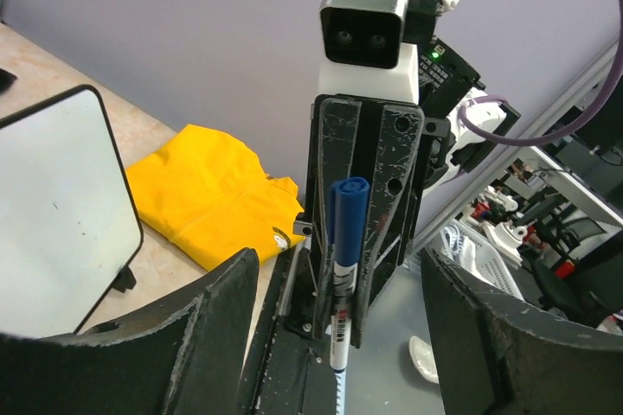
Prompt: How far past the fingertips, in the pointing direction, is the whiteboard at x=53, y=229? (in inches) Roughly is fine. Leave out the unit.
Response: 5

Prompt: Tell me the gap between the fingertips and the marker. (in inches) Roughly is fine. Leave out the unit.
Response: 1

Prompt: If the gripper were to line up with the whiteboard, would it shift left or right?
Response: left

